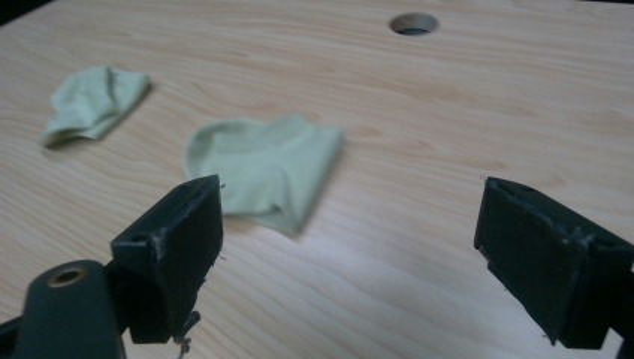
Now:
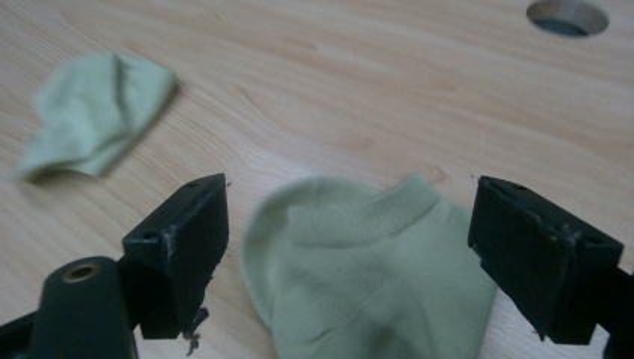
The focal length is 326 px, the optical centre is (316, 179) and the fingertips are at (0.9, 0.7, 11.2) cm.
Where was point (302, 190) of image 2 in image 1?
[223, 125]
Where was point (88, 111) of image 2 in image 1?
[89, 101]
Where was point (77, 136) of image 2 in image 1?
[81, 116]
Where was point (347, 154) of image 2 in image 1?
[259, 112]
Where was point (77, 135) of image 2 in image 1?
[81, 115]
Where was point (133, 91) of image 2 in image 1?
[120, 89]
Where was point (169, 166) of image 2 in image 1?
[144, 130]
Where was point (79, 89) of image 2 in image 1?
[83, 88]
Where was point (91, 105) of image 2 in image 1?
[91, 97]
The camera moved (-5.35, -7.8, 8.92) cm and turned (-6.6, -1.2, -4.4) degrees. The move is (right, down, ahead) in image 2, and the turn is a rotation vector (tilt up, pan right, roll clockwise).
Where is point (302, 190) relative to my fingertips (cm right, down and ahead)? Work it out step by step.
Same point in image 1: (223, 125)
Lens distortion: small
Corrected for the turn = (223, 125) rotated by (6.6, 1.2, 4.4) degrees = (234, 79)
Shift in y = 79 − 190 = -111 px
Pixels from centre = 79 − 179 = -100 px
Depth = (focal length × move down − pixels from centre × move ahead) ÷ shift = (326 × (-7.8) − (-100) × 8.92) ÷ (-111) = (-2542.8 − (-892)) ÷ (-111) = -1650.8 ÷ (-111) = 14.9 cm
Right of the camera = (x − centre x) × depth ÷ focal length = (302 − 316) × 14.9 ÷ 326 = -0.6 cm
Down from the camera = (y − centre y) × depth ÷ focal length = (190 − 179) × 14.9 ÷ 326 = 0.5 cm
From the fingertips = (right, down, depth) − fingertips = (-0.6, 0.5, 14.9) − (0.9, 0.7, 11.2) = (-1.5, -0.2, 3.7) cm
Between the fingers? no
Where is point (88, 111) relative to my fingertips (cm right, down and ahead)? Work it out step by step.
Same point in image 1: (89, 101)
Lens distortion: small
Corrected for the turn = (89, 101) rotated by (6.6, 1.2, 4.4) degrees = (99, 44)
Shift in y = 44 − 111 = -67 px
Pixels from centre = 44 − 179 = -135 px
Depth = (focal length × move down − pixels from centre × move ahead) ÷ shift = (326 × (-7.8) − (-135) × 8.92) ÷ (-67) = (-2542.8 − (-1204.2)) ÷ (-67) = -1338.6 ÷ (-67) = 20.0 cm
Right of the camera = (x − centre x) × depth ÷ focal length = (88 − 316) × 20.0 ÷ 326 = -14.0 cm
Down from the camera = (y − centre y) × depth ÷ focal length = (111 − 179) × 20.0 ÷ 326 = -4.2 cm
From the fingertips = (right, down, depth) − fingertips = (-14.0, -4.2, 20.0) − (0.9, 0.7, 11.2) = (-14.9, -4.9, 8.8) cm
Between the fingers? no
